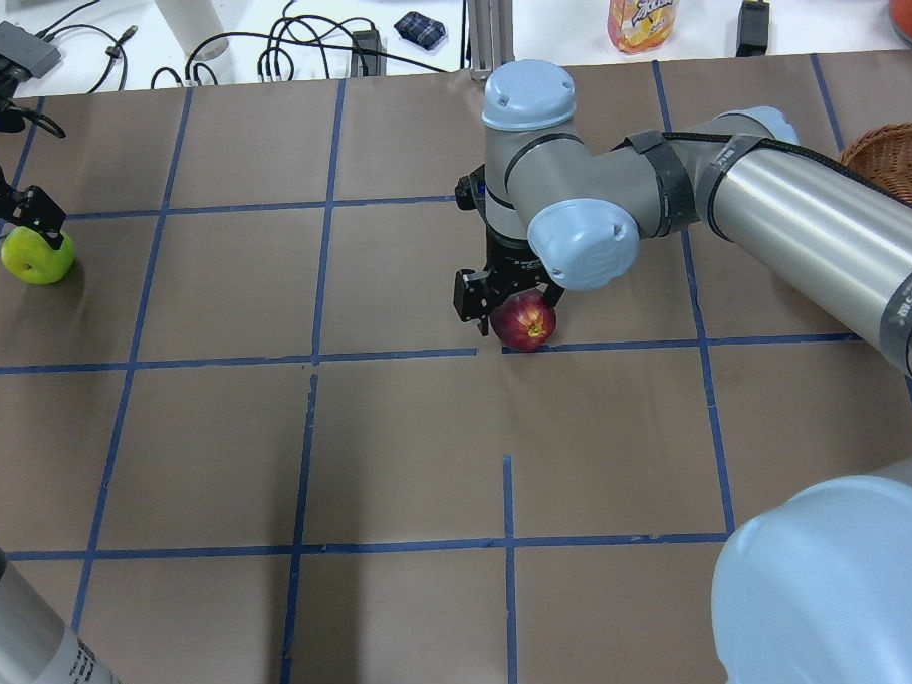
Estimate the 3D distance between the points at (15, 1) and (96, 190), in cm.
59.6
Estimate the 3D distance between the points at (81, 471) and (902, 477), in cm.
88.6
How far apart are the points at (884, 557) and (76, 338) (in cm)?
98.1
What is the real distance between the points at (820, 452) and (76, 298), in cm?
96.8
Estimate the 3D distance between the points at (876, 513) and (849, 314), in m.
0.208
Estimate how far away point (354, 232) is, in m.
0.973
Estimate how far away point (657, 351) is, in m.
0.869
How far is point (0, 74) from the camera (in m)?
1.223
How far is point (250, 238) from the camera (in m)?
0.983
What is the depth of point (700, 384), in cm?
85.1
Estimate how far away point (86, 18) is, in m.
1.297
